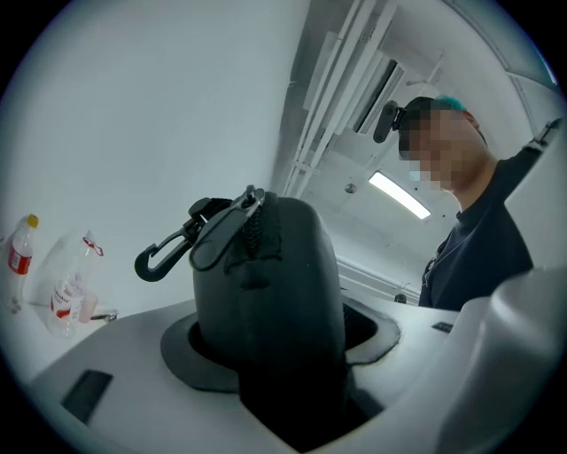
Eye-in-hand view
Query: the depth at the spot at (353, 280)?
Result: Around 266.8 centimeters.
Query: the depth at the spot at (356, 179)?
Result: Around 231.3 centimeters.
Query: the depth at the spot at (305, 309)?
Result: Around 6.0 centimeters.
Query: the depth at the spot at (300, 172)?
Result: Around 206.4 centimeters.
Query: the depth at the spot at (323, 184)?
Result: Around 274.2 centimeters.
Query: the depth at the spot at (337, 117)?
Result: Around 113.8 centimeters.
